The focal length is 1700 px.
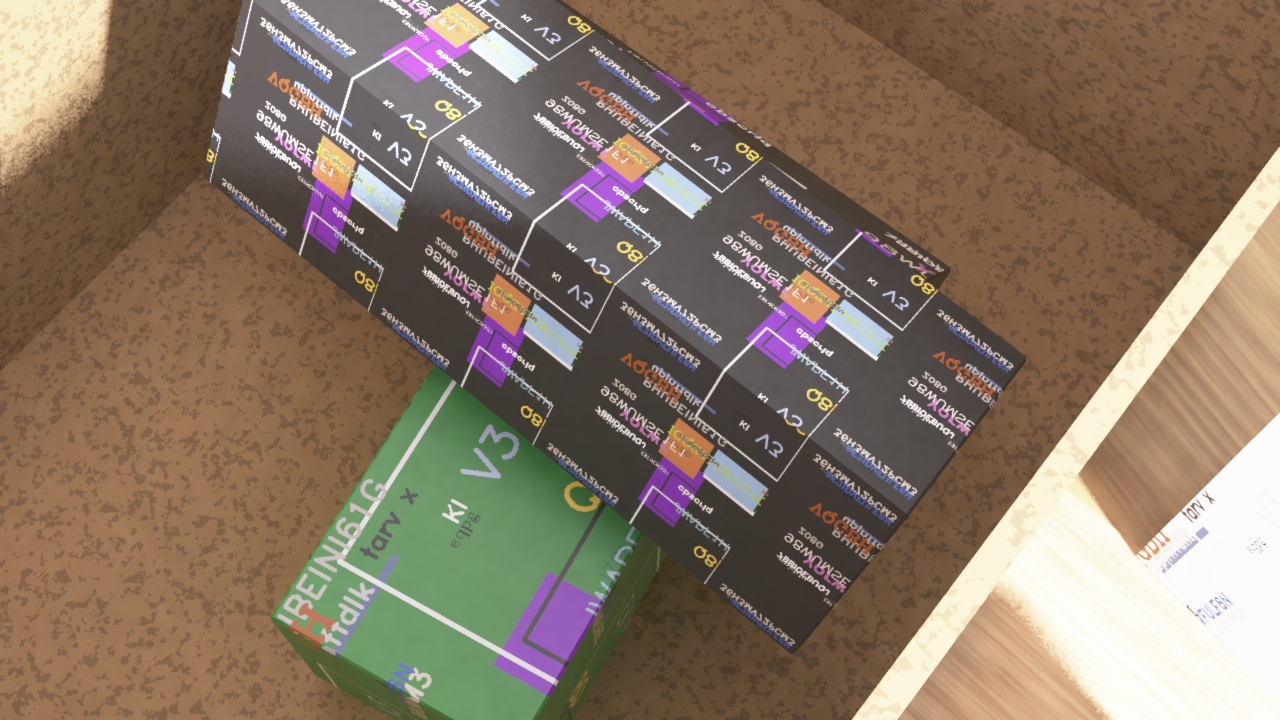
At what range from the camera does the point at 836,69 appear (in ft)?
1.984

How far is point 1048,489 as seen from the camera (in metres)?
0.318

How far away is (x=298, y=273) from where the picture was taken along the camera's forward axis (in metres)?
0.573

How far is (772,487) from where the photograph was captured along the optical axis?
40.8 centimetres

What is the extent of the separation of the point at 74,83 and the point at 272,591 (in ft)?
0.540

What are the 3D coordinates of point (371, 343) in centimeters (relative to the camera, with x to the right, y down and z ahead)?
(-8.9, -0.5, 56.3)

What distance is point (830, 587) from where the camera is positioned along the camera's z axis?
415 mm

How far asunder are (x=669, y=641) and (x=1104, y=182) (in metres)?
0.218

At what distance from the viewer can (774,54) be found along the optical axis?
1.991 ft

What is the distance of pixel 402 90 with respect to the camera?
41.9 cm

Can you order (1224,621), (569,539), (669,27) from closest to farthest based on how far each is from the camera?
(569,539), (1224,621), (669,27)

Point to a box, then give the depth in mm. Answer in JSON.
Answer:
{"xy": [611, 281], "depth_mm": 403}

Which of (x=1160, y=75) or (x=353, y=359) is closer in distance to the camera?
(x=1160, y=75)

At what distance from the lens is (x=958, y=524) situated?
0.541 meters

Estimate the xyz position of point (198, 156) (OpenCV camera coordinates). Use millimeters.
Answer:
(-150, -69, 579)

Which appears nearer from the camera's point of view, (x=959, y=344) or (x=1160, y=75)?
(x=959, y=344)

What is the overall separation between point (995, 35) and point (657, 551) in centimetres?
20.5

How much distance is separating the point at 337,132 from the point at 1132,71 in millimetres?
252
